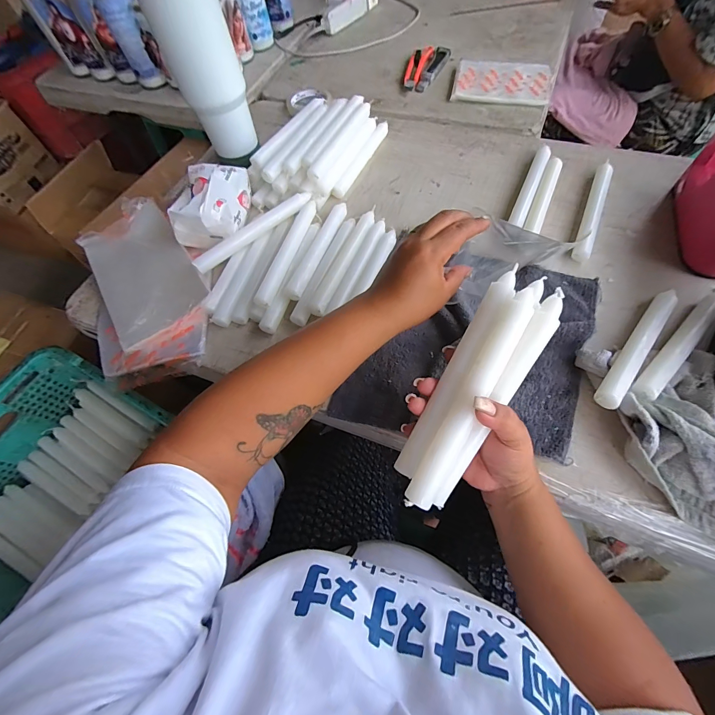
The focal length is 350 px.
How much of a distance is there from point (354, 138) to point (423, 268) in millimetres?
401

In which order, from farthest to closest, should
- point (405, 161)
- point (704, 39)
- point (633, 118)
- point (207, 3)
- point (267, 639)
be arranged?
point (633, 118) > point (704, 39) > point (405, 161) > point (207, 3) > point (267, 639)

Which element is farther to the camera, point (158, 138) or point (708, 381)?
point (158, 138)

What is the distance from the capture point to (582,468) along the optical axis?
344 millimetres

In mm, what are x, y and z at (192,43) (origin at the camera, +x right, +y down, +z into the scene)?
(-227, -433, 478)

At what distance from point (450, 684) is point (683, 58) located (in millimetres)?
1204

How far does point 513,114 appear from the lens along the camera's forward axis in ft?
2.086

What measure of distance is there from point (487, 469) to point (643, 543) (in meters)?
0.192

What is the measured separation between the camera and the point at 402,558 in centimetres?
36.2

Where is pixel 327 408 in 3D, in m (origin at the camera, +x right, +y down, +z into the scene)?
(-0.035, 0.059, 0.402)

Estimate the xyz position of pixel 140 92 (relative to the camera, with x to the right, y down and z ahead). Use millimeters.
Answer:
(-513, -628, 823)

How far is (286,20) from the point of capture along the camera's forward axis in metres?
0.862

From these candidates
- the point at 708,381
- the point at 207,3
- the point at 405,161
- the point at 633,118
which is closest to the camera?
the point at 708,381

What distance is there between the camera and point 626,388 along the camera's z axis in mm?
346

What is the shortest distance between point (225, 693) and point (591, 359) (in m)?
0.413

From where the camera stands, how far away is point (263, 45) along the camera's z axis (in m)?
0.837

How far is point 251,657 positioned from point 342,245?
449 millimetres

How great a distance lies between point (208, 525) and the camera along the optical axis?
239 mm

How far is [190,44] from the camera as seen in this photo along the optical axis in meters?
0.478

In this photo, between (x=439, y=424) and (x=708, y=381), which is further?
(x=708, y=381)

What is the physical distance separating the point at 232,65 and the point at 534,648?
764mm

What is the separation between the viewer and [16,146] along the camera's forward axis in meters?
1.332
